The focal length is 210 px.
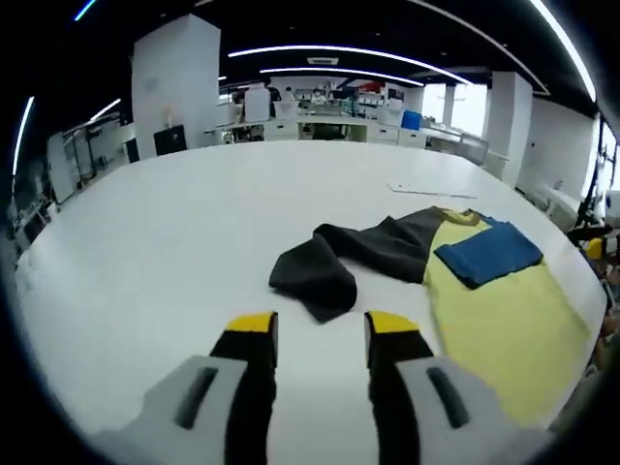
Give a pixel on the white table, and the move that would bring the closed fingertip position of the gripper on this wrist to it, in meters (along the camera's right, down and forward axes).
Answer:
(195, 222), offset (-0.229, -0.064, 0.209)

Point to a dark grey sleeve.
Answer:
(329, 266)

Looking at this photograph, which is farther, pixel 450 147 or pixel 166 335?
pixel 450 147

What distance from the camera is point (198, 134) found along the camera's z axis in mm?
2089

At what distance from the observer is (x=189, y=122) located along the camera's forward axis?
1.891 meters

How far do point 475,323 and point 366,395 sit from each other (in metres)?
0.153

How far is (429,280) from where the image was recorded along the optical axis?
0.227 meters

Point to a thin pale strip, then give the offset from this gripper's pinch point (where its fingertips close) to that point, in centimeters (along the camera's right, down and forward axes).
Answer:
(431, 191), offset (30.3, -15.2, 35.5)

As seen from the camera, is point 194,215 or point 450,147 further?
point 450,147

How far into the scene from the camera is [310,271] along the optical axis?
0.219 m

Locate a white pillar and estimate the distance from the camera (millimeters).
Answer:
[174, 87], 1524 millimeters

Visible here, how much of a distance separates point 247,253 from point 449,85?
22.534 ft

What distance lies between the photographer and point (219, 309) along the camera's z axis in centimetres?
19.1

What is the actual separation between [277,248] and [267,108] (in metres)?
2.239

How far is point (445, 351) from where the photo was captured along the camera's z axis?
14.8cm

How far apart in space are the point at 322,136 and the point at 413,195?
2.949m

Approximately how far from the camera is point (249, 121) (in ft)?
6.568

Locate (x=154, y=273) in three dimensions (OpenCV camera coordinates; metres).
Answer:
(-0.237, 0.064, 0.219)

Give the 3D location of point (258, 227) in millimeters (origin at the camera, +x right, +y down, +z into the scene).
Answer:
(-99, -4, 324)

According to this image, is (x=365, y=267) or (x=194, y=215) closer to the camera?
(x=365, y=267)

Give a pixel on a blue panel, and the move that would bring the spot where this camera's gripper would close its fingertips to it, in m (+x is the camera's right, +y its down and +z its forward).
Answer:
(487, 254), offset (0.297, -0.007, 0.139)

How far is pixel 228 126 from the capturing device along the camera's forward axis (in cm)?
195.2
